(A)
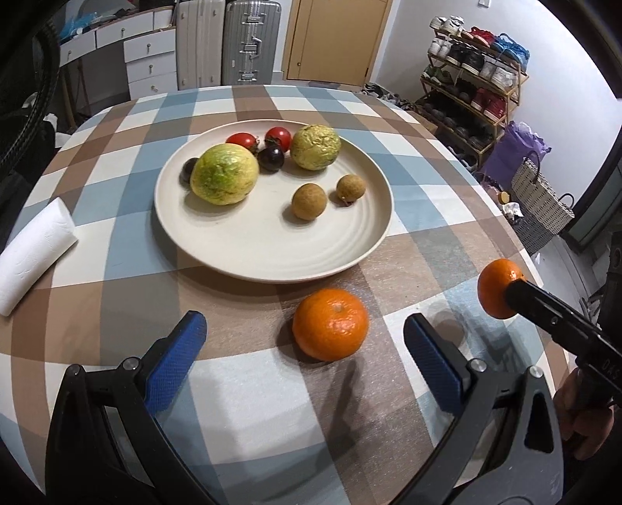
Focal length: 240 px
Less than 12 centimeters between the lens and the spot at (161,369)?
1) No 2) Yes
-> 2)
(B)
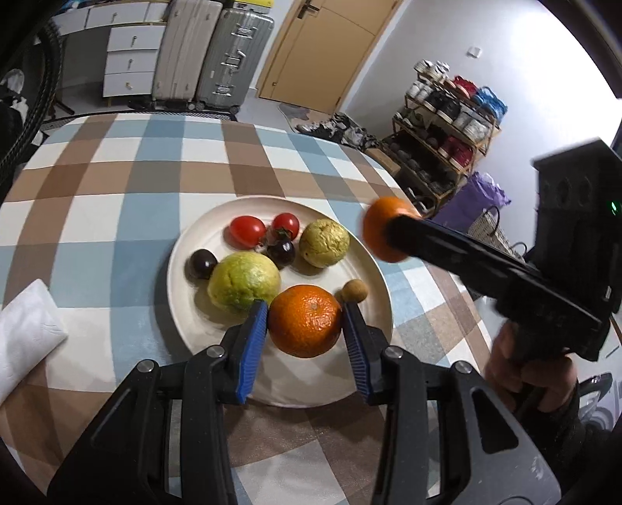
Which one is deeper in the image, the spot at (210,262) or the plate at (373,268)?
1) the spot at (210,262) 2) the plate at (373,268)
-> 2)
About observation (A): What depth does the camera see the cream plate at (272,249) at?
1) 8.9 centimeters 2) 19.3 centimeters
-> 2)
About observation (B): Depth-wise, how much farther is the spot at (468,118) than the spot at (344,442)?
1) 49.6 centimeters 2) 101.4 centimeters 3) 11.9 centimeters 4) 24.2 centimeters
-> 2)
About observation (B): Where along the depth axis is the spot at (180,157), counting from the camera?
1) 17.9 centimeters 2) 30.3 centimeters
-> 2)
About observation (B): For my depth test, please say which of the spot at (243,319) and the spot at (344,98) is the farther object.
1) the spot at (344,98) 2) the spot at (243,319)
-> 1)
